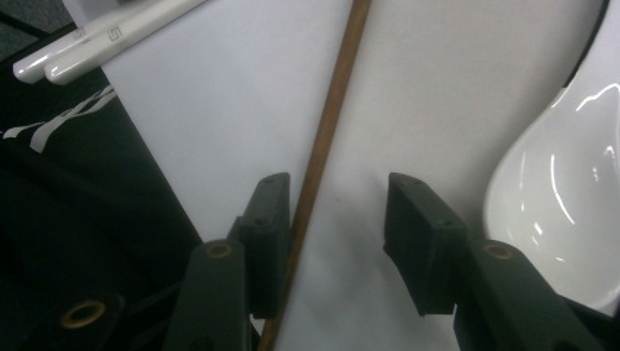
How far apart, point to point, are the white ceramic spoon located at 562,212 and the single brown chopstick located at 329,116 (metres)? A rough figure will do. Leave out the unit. 0.08
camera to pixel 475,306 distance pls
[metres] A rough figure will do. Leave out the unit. 0.06
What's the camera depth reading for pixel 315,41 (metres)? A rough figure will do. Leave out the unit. 0.12
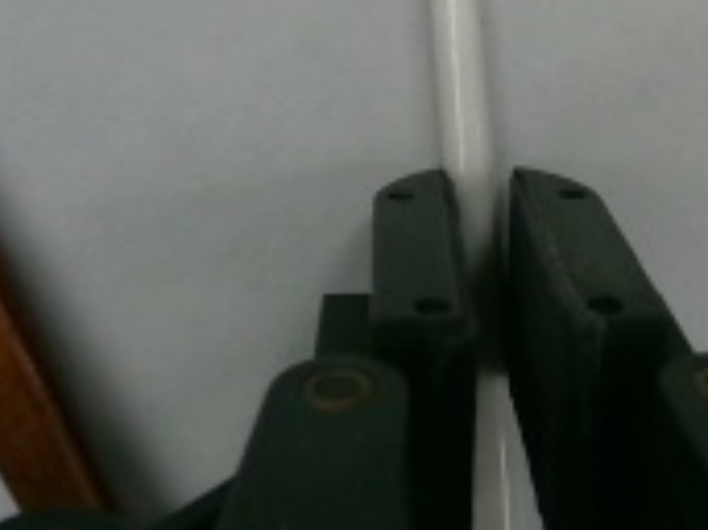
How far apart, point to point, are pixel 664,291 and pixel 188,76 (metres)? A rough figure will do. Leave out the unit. 0.06
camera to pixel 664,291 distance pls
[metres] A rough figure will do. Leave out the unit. 0.11
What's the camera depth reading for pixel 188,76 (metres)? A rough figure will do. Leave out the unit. 0.10
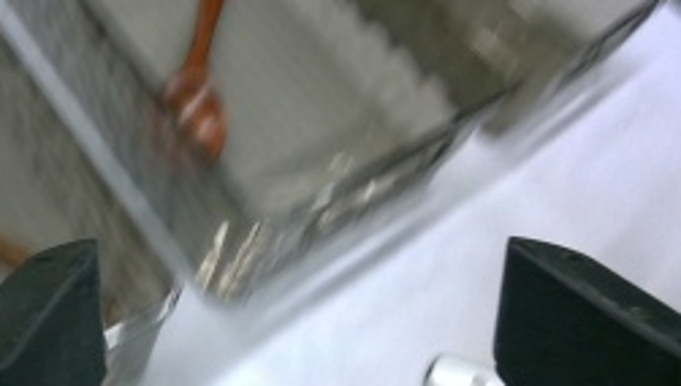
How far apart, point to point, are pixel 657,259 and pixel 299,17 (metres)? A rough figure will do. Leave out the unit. 0.25
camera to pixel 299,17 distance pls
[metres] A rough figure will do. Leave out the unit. 0.36
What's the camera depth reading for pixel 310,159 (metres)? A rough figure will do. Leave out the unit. 0.31
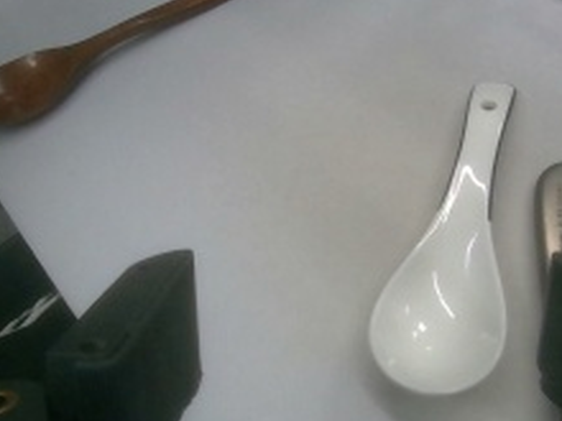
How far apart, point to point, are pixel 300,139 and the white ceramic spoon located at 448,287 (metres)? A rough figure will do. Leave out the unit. 0.09
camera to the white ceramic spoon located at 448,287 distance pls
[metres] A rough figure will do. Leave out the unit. 0.19
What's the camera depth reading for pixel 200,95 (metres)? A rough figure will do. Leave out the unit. 0.27
